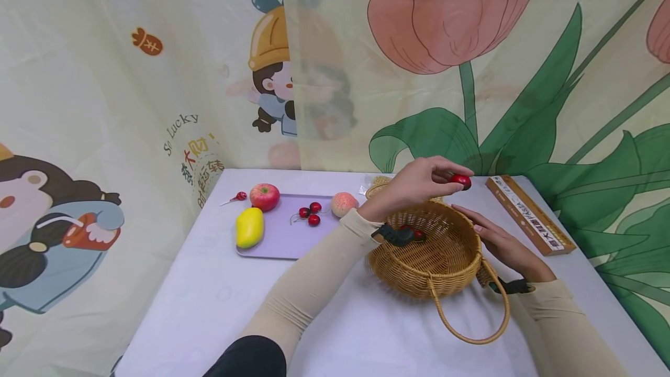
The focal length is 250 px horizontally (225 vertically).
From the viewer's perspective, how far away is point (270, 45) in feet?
1.753

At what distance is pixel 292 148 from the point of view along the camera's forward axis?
2.484ft

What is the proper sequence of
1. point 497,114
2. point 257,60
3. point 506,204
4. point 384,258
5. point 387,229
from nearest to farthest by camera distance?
point 387,229
point 384,258
point 257,60
point 497,114
point 506,204

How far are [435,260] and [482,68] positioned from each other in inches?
19.50

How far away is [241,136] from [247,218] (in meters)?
0.288

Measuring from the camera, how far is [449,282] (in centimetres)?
44.0

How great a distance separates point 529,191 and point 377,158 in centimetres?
45.7

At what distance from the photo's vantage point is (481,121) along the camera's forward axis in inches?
25.51

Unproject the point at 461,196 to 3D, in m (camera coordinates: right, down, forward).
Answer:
(0.376, 0.025, 0.738)

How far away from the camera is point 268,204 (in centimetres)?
65.6

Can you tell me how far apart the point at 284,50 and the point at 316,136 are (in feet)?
0.809

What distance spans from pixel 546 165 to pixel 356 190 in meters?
0.578

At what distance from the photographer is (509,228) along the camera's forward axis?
666mm

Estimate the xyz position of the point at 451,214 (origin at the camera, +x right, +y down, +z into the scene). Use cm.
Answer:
(26.0, 6.4, 55.7)

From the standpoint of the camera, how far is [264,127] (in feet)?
2.288

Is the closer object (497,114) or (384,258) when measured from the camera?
(384,258)

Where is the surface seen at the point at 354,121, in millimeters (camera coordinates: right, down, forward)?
(49, -203, 665)

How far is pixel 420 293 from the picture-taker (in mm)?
455

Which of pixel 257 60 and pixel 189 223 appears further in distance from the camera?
pixel 189 223

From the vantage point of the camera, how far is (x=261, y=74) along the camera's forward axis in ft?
1.898

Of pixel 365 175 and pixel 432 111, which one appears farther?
pixel 365 175

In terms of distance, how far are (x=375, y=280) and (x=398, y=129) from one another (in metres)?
0.436

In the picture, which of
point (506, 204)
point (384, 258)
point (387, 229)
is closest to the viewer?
point (387, 229)
